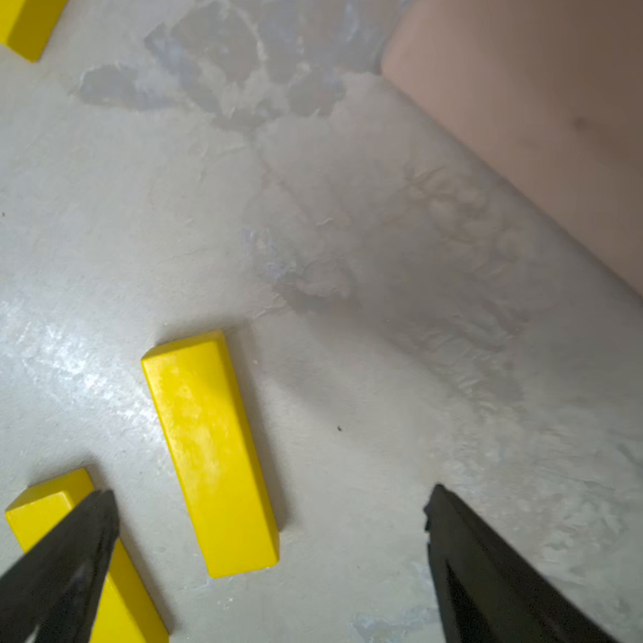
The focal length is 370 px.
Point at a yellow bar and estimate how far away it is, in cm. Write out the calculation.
Position in the image: (188, 369)
Edge pixels: (180, 340), (245, 571)
Size in the image = √((245 - 180)² + (571 - 340)²) = 240 px
Physical size ≈ 9.3 cm
Depth = focal length · physical size / size in the image = 370 · 9.3 / 240 = 14.3 cm
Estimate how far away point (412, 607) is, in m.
0.172
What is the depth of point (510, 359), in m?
0.148
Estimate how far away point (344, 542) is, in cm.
16.6
